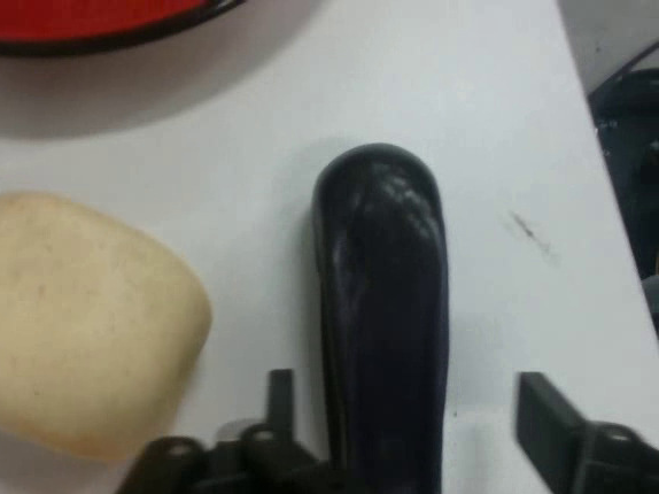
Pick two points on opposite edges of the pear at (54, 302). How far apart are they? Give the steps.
Actual size ≈ 6.3 cm
Opposite edges: (6, 431), (90, 208)
Size in pixels = sqrt((90 - 6)^2 + (431 - 208)^2) = 238 px
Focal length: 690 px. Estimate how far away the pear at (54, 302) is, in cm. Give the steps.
Depth = focal length * actual size / size in pixels = 690 * 6.3 / 238 = 18.3 cm
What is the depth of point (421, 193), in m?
0.218
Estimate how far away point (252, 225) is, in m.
0.240
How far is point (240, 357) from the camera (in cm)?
23.4
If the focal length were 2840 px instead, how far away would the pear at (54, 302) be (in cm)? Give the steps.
Depth = focal length * actual size / size in pixels = 2840 * 6.3 / 238 = 75.2 cm
